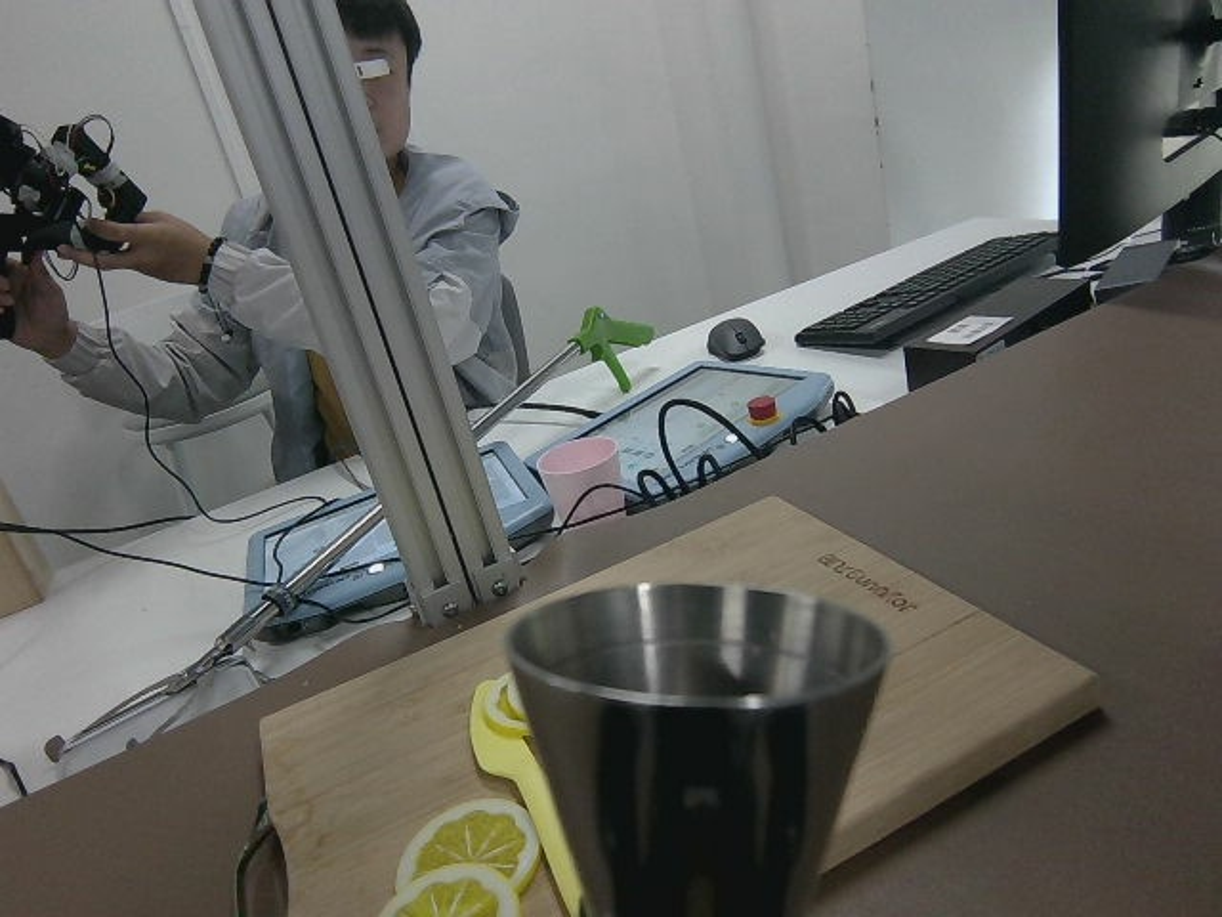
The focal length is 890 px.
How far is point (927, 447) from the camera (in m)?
0.610
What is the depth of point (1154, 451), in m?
0.536
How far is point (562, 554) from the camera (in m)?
0.579
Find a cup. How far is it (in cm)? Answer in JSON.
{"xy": [697, 715], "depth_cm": 11.6}
